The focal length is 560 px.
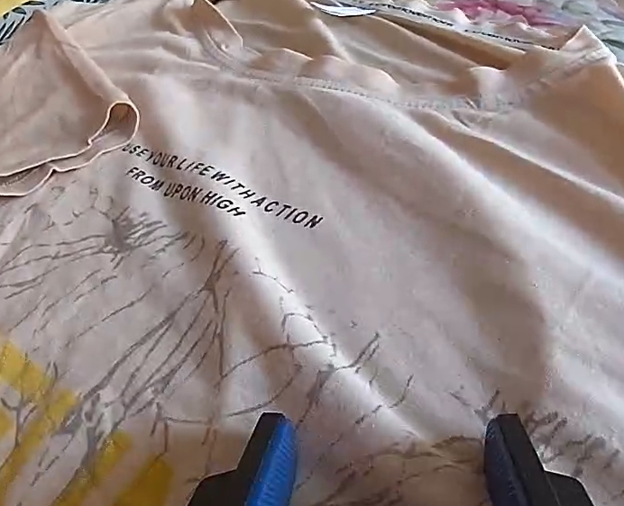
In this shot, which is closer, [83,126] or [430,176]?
[430,176]

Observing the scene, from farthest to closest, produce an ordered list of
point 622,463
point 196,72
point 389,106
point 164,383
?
point 196,72, point 389,106, point 164,383, point 622,463

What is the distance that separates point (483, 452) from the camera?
0.367 feet

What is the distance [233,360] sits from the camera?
0.455 feet

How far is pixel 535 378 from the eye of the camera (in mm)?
125

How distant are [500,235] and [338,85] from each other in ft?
0.326

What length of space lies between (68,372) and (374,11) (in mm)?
220

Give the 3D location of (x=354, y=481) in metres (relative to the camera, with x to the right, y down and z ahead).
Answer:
(0.008, 0.049, 0.112)

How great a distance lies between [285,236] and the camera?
0.553 feet

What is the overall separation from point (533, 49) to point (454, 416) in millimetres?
171

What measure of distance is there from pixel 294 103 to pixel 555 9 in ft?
3.060

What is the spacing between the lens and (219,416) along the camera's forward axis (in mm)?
128

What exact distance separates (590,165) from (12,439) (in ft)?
0.653

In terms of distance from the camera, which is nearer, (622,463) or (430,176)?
(622,463)

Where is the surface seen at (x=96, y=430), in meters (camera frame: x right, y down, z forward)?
(-0.056, 0.044, 0.129)

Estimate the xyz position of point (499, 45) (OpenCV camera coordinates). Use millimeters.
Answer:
(80, -94, 225)

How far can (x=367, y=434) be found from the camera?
11.8cm

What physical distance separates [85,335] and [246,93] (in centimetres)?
12.3

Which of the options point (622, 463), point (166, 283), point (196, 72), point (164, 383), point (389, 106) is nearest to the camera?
point (622, 463)

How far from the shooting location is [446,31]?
23.9 cm

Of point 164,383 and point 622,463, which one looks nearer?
point 622,463

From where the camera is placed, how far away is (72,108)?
0.795 feet

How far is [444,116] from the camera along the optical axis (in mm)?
200
